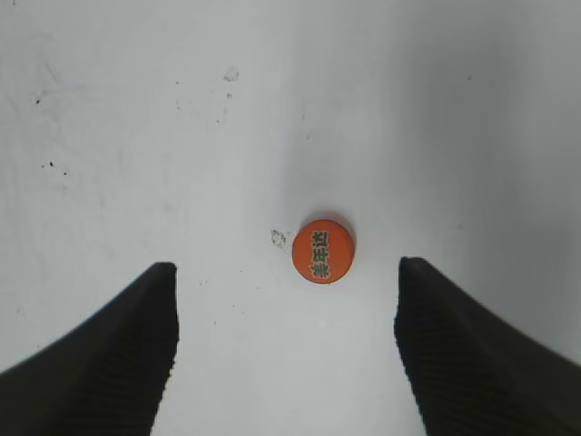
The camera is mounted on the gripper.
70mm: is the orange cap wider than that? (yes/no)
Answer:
No.
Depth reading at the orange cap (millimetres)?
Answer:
203mm.
